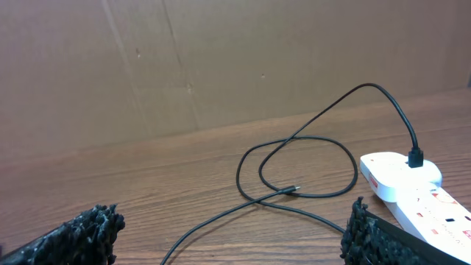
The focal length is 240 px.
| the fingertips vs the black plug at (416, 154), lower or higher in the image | lower |
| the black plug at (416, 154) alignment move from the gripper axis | right: 21 cm, then down: 7 cm |
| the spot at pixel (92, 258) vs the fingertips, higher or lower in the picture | lower |
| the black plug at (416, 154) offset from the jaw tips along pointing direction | 17 cm |
